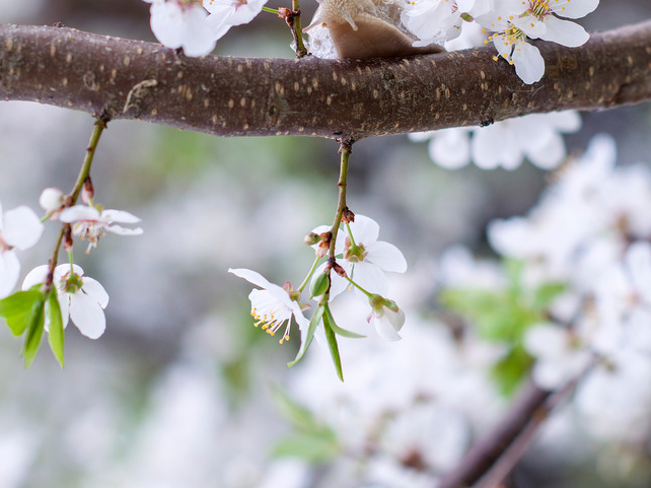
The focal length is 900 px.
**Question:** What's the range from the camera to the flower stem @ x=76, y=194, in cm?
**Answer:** 17.4 cm.

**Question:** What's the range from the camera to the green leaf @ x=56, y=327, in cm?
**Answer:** 18.1 cm.

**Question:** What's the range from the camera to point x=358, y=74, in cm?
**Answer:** 19.5 cm.

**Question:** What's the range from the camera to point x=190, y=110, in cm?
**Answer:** 18.6 cm.

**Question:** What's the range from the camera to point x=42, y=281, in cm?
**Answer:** 18.6 cm.

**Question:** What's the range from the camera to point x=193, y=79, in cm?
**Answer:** 18.6 cm.

